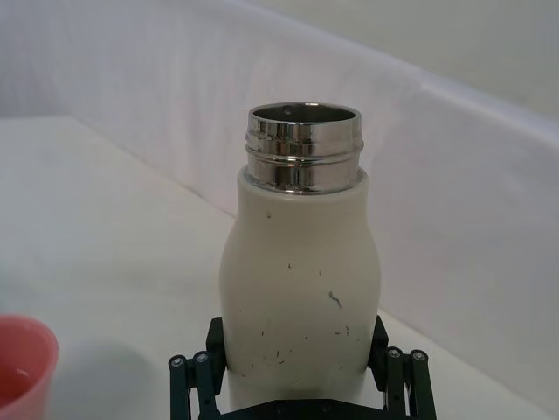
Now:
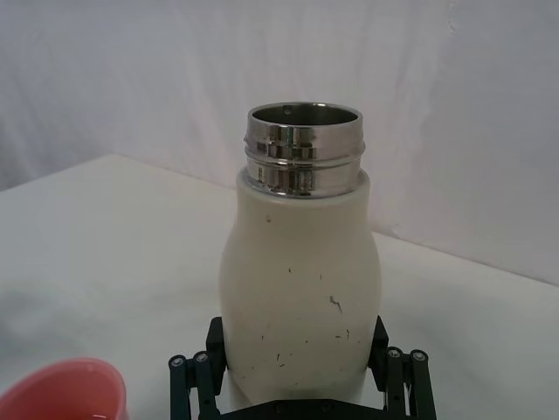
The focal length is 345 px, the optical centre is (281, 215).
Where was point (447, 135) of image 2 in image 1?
[376, 202]
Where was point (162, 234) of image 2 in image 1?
[107, 215]
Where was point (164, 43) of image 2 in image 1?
[159, 41]
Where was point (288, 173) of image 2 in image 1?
moved
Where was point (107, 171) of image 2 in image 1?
[62, 136]
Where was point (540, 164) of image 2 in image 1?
[435, 245]
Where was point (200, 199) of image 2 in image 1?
[151, 192]
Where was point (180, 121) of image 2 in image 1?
[152, 113]
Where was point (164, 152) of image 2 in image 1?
[127, 136]
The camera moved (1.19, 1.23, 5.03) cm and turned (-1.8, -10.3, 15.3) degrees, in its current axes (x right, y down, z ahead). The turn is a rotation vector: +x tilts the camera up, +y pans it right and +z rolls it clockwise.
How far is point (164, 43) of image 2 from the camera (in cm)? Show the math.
Same point in image 1: (159, 41)
Lens distortion: small
Corrected for the turn = (159, 41) rotated by (1.8, 10.3, -15.3) degrees = (183, 67)
Parallax in y = 67 - 43 = 24 px
Pixels from centre = 67 - 215 = -148 px
Depth = (focal length · move down - pixels from centre · move ahead) / parallax = (345 · 1.23 - (-148) · 5.03) / 24 = (424.35 - (-744.44)) / 24 = 1168.79 / 24 = 48.7 cm
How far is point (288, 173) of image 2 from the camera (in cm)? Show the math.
Same point in image 1: it moved, so can't triangulate
Depth by eye ≈ 10.9 cm
